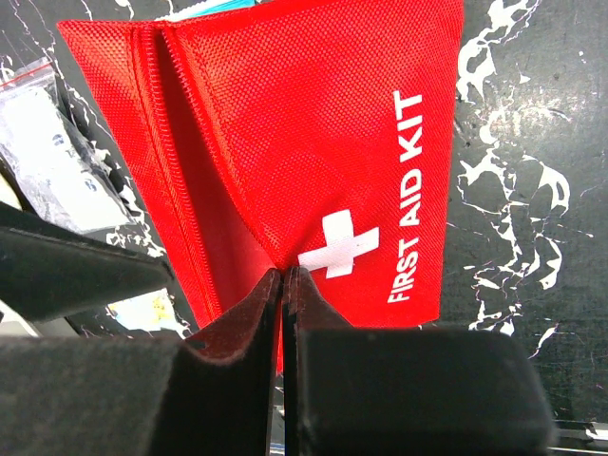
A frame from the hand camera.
What's the distance to pixel x=256, y=138 from the camera position in cm?
Answer:
around 11.8 cm
Give the depth of the pouch at x=313, y=142 relative to the camera. I need it in cm.
Answer:
around 12.7 cm
Estimate, in the real 3D scene, the distance from pixel x=313, y=256 to pixel x=547, y=218. I need it in cm.
Answer:
around 13.9 cm
